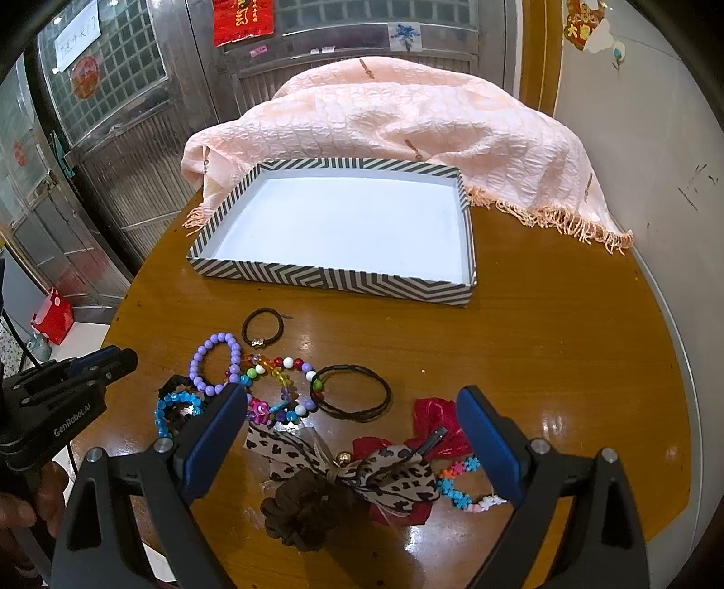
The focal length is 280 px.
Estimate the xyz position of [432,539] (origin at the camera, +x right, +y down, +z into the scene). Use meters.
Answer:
(0.062, 0.173, 0.149)

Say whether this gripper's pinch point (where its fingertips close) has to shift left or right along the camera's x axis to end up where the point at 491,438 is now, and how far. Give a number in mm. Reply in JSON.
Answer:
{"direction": "right", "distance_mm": 46}

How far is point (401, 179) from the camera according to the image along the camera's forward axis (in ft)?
1.275

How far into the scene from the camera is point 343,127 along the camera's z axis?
359 millimetres

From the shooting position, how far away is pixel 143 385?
24.6 cm

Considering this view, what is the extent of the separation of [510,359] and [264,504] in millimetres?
238

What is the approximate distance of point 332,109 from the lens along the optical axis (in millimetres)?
369

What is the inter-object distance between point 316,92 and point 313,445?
23.13 inches

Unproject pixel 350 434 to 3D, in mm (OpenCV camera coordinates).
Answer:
(1, 100, 207)

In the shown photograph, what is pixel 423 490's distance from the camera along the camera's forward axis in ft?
0.437

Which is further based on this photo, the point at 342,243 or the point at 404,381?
the point at 342,243

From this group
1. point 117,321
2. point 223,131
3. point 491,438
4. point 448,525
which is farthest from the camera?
point 223,131

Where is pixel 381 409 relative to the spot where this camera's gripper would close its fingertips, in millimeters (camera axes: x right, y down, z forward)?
(24, 45, 86)

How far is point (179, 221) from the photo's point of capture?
42.5 cm

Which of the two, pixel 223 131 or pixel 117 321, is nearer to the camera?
pixel 117 321

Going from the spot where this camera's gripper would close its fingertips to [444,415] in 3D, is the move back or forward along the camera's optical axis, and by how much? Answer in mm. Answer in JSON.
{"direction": "forward", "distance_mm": 61}

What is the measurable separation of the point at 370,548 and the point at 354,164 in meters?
0.465

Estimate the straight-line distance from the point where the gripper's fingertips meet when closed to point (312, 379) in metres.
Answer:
0.104

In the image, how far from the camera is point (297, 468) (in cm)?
17.9

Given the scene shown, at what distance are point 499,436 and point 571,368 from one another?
224 millimetres

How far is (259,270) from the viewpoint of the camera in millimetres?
286

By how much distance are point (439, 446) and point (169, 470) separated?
17.9 cm

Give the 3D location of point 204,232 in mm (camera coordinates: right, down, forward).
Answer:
(-195, -104, 325)

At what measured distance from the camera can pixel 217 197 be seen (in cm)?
39.1

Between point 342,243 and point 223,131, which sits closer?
point 342,243

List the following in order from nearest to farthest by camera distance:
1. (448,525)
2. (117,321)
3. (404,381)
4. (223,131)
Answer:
(448,525) → (404,381) → (117,321) → (223,131)

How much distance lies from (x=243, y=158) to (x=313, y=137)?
5.62 inches
